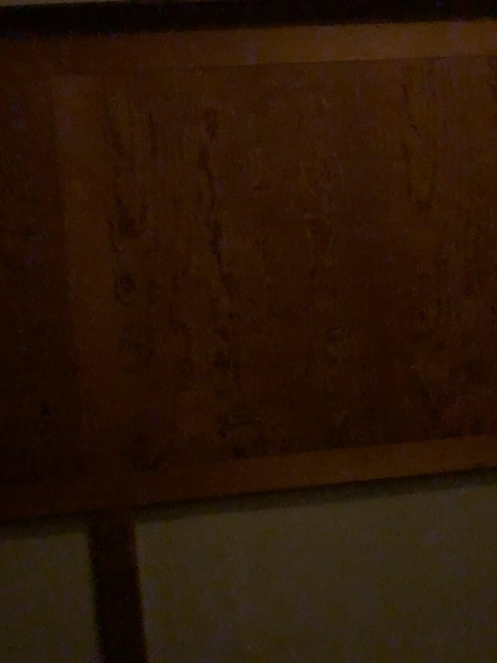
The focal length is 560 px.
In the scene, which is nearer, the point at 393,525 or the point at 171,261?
the point at 171,261

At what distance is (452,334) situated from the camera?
65.2 inches

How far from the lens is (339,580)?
1.66 meters

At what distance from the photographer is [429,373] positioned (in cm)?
165

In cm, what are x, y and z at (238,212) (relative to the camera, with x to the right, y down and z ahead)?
(-3, -32, 157)

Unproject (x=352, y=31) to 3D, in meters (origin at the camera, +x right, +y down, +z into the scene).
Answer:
(0.30, -0.83, 1.58)

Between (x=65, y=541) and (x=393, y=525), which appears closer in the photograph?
(x=65, y=541)

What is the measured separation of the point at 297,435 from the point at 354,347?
12.0 inches

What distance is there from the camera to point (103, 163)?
4.99 ft

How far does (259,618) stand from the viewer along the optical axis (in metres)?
1.64

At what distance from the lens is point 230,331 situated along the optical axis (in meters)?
1.58

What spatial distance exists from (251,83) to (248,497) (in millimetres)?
1184

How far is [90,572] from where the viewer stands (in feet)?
5.13

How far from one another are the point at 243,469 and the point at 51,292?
0.73 m

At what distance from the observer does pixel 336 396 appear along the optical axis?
1.62 m

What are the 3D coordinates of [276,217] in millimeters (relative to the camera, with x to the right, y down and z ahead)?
(84, -304, 1583)

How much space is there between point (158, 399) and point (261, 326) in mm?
356

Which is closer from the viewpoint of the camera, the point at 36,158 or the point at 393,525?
the point at 36,158

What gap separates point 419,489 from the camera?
168 centimetres

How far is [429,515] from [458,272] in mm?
739

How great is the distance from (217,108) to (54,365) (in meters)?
0.84
